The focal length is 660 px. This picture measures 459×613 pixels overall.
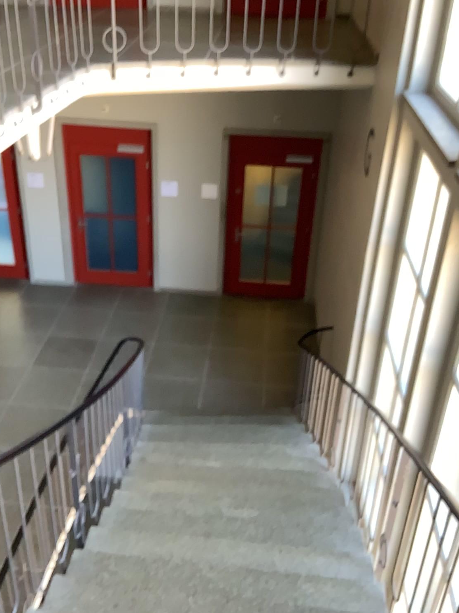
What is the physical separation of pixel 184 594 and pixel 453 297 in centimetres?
203

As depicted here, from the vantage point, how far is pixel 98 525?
12.8ft

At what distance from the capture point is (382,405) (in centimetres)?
472

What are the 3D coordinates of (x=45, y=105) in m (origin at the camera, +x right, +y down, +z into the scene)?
(-1.23, -1.34, 4.33)

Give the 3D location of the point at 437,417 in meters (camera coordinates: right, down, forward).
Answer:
(1.18, 0.63, 3.83)

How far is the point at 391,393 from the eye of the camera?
472 cm

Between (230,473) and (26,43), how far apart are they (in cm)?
328

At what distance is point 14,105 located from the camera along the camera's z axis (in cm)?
399

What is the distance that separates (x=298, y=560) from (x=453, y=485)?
3.00 feet

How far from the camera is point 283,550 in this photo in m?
3.76

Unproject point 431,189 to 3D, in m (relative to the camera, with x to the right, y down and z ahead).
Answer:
(1.36, -0.79, 4.46)

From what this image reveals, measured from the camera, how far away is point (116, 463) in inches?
189

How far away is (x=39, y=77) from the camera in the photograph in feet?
13.8

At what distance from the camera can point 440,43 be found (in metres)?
4.18

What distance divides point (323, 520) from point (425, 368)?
1.18 m

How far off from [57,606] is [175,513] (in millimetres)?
1292

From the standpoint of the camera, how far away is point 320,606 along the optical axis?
3.17 m
